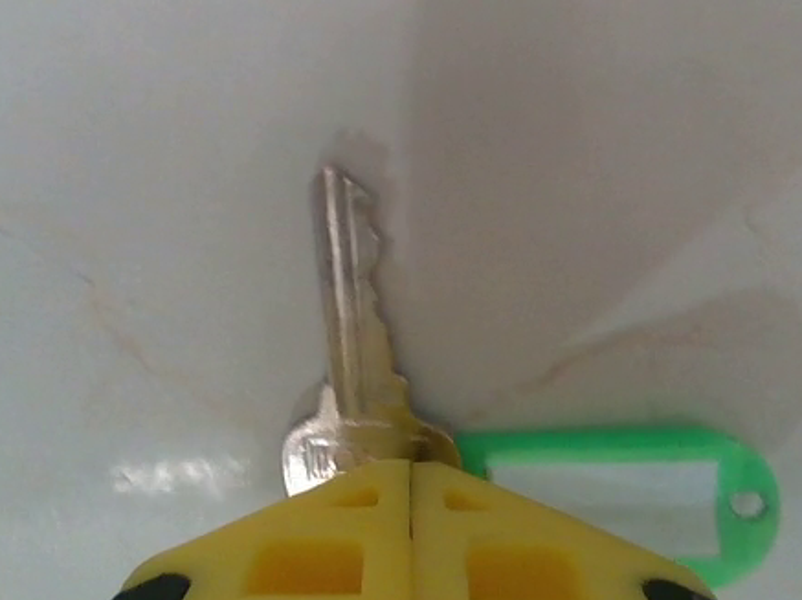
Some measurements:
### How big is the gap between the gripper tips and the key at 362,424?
1.2 centimetres

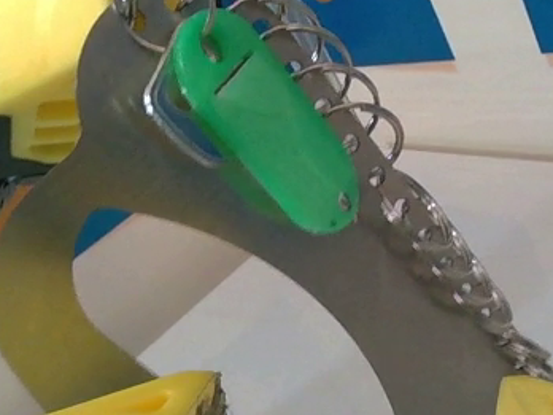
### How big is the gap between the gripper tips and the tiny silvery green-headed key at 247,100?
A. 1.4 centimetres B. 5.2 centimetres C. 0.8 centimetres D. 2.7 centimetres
B

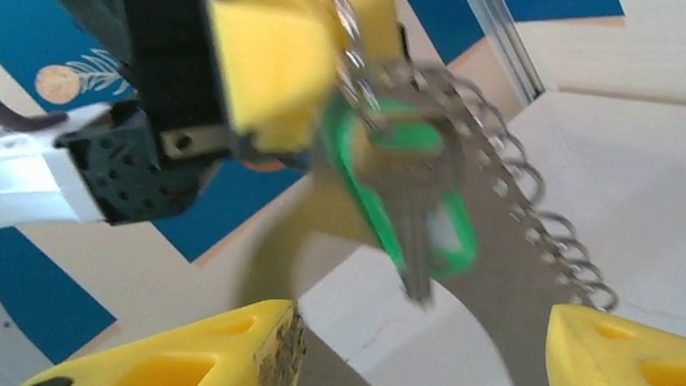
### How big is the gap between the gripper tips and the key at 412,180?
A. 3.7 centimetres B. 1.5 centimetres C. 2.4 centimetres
A

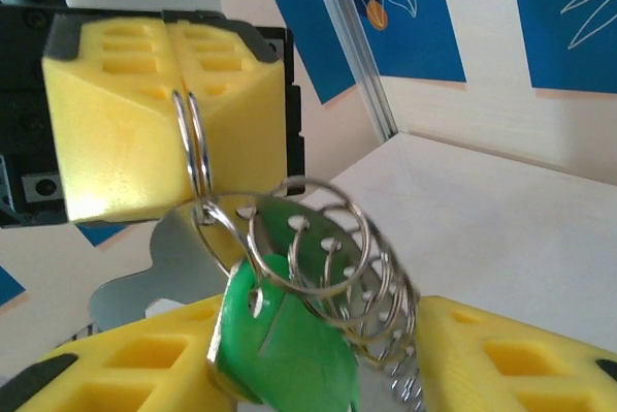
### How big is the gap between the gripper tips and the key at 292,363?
1.7 centimetres

